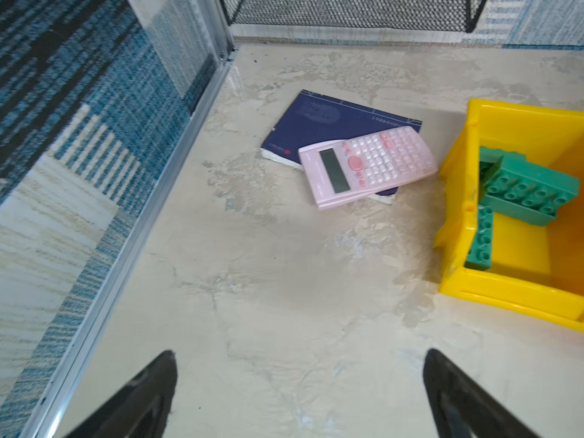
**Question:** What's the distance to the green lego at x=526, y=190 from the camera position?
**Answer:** Estimated at 24.2 centimetres.

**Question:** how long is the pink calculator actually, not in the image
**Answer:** close to 15.2 centimetres

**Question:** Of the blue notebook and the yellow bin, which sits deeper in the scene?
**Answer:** The blue notebook is more distant.

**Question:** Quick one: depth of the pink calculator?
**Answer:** Depth: 29.7 centimetres.

